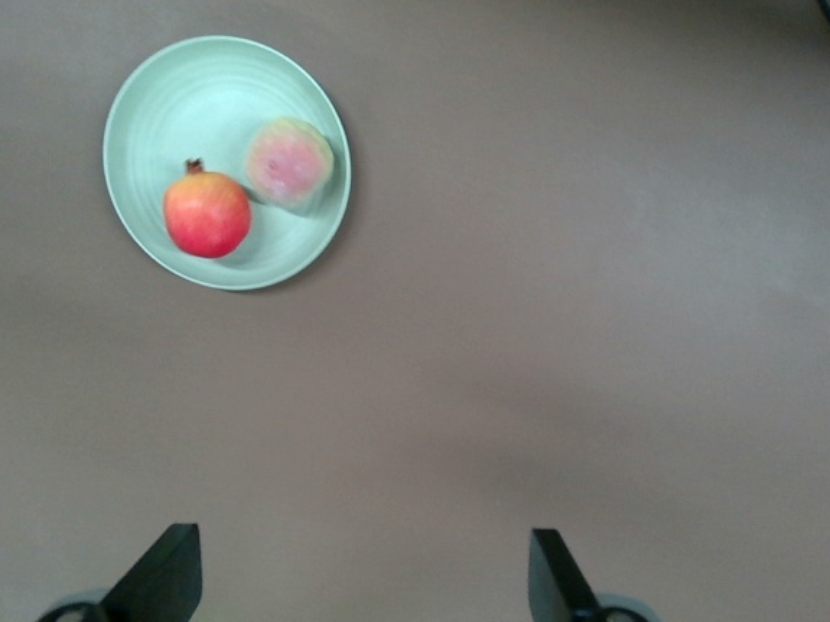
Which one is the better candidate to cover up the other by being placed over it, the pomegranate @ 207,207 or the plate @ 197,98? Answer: the plate
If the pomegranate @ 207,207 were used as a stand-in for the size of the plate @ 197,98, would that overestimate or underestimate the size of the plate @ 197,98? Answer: underestimate
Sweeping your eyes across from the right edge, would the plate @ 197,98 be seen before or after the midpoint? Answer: after
